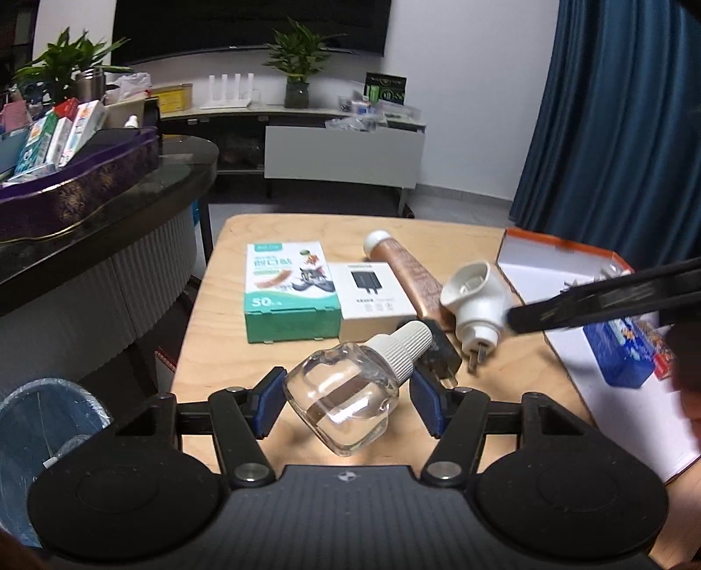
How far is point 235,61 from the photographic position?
117.6cm

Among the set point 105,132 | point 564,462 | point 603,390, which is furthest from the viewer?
point 105,132

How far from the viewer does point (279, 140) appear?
3.524 ft

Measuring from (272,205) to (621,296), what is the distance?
1.409m

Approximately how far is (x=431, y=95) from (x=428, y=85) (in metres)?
0.060

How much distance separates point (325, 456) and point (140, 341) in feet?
1.395

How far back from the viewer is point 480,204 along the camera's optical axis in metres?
1.794

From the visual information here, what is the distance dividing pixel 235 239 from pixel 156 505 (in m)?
0.347

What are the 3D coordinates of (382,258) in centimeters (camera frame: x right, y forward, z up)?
(3.2, 31.4, 4.0)

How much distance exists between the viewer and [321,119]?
114.6 cm

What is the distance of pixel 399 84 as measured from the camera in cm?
128.4

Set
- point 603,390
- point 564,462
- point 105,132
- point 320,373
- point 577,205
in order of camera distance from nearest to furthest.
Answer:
point 564,462
point 320,373
point 603,390
point 105,132
point 577,205

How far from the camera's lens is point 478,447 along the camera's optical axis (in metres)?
0.070

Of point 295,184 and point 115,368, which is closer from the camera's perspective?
point 115,368

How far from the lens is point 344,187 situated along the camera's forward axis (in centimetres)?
163.0

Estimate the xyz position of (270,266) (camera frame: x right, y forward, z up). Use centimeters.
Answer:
(-6.6, 26.4, 2.7)

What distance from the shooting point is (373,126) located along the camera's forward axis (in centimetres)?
113.5

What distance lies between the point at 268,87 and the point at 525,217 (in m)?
1.482

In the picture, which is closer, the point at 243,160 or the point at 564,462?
the point at 564,462

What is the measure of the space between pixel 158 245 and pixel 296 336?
0.300 m

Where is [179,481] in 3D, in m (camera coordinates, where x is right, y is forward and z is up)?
(-0.034, 0.052, -0.037)

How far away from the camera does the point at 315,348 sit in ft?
0.783

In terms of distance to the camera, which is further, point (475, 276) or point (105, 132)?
point (105, 132)
